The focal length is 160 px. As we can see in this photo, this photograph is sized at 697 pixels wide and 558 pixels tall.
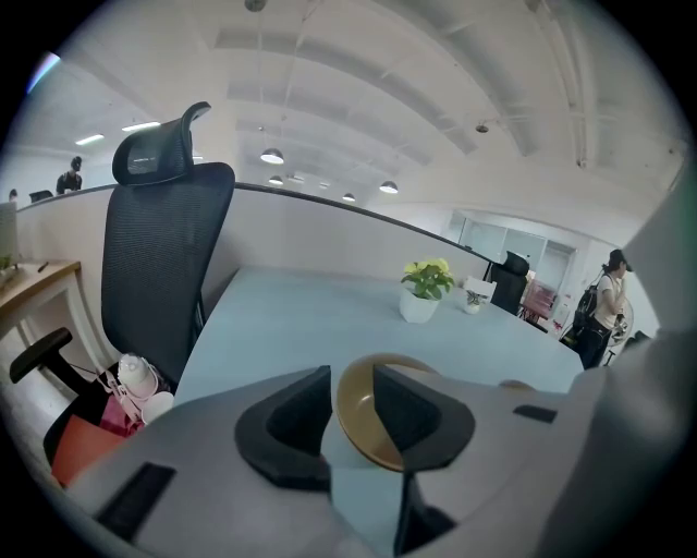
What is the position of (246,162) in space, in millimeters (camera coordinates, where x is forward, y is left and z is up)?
(3861, 3206, 3634)

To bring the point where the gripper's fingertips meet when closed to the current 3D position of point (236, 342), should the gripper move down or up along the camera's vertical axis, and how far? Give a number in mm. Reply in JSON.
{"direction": "down", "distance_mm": 31}

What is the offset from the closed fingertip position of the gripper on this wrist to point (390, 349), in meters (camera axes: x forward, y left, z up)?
(0.149, -0.057, -0.060)

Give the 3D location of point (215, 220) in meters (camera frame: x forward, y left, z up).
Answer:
(0.211, 0.221, 0.099)

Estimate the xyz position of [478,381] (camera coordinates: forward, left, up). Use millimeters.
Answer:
(206, -211, -167)

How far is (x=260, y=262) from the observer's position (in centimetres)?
48.1

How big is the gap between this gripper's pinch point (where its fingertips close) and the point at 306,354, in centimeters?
13.1

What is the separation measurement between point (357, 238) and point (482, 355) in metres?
0.513

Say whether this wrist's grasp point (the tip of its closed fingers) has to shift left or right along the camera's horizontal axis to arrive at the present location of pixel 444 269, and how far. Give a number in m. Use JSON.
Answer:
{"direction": "right", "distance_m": 0.199}

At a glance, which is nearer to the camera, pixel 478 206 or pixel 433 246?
pixel 433 246

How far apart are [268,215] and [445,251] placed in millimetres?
853

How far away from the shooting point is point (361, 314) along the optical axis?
0.352 m

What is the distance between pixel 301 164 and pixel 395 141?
289.0 centimetres

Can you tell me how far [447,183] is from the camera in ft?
11.013

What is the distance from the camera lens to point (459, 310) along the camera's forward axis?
0.522 m

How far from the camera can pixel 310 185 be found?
5.002 m

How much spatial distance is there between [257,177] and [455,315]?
608.8cm

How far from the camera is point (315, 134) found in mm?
3255

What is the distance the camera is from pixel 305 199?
1.536 feet

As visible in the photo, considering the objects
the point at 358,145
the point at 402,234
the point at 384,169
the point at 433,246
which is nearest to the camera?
the point at 402,234

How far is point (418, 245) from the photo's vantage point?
719 mm

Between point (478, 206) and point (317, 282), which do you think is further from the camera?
point (478, 206)

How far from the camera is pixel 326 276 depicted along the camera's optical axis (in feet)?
1.777

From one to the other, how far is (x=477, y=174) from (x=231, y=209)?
177.18 inches

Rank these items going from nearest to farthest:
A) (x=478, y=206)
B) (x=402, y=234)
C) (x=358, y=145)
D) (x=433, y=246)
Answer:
(x=402, y=234) < (x=433, y=246) < (x=478, y=206) < (x=358, y=145)

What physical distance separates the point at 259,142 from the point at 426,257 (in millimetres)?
5343

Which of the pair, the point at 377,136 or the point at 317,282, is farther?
the point at 377,136
